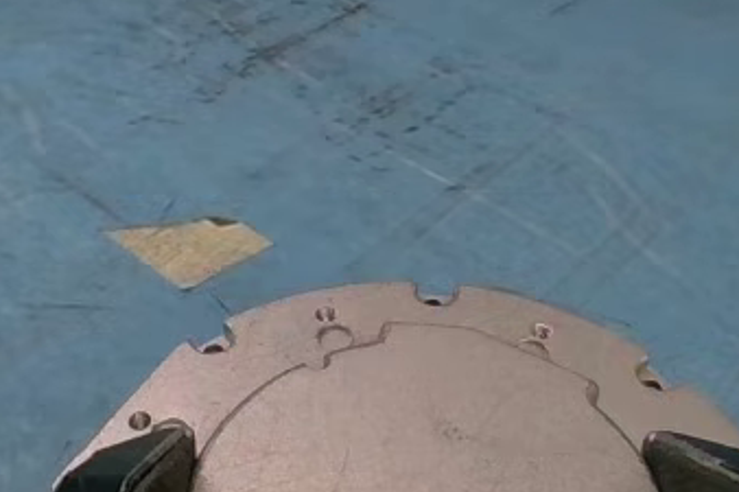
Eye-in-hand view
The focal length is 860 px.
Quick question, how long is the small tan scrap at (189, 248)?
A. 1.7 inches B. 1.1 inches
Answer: B
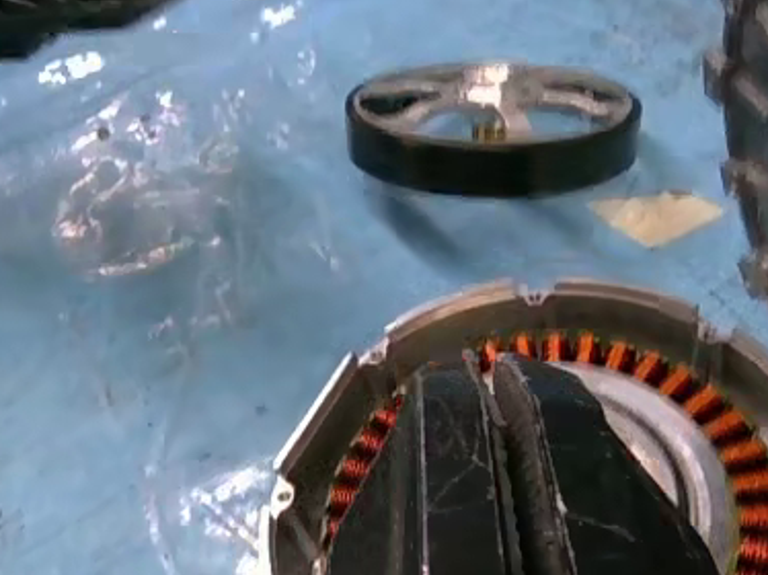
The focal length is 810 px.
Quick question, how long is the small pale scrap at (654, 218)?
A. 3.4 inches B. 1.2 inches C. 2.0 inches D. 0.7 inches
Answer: B
